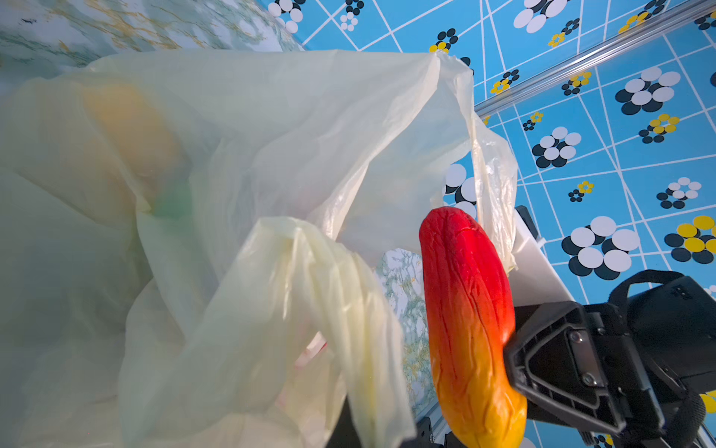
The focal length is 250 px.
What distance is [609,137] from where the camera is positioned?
2.091ft

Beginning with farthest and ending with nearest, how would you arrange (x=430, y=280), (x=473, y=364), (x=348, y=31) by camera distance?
(x=348, y=31)
(x=430, y=280)
(x=473, y=364)

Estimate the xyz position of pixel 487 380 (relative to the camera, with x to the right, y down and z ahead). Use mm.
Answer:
(54, 76, 118)

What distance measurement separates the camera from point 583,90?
27.09 inches

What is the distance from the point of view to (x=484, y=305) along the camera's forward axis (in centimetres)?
12.8

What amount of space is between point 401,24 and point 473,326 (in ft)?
2.014

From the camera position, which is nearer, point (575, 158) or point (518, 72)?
point (575, 158)

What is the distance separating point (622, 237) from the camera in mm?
585

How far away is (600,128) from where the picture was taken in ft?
2.131

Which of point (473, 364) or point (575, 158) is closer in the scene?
point (473, 364)

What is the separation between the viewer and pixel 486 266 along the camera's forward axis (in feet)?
0.445

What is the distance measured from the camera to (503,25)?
1.928 feet

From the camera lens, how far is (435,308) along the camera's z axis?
0.137m

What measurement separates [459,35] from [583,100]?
1.286ft

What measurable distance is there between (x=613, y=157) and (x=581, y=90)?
19.9 centimetres

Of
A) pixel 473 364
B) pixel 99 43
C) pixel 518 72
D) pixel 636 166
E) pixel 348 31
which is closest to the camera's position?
pixel 473 364

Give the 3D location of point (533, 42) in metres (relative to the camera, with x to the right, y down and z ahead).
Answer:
(0.405, -0.391, 0.636)

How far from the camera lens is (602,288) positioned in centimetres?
58.7

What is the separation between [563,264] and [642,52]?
0.542 m

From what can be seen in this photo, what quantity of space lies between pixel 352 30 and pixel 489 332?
61.1cm

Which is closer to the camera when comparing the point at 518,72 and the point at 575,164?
the point at 575,164

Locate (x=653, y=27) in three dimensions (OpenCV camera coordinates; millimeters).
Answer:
(689, -415, 611)

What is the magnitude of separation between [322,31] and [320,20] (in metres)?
0.022
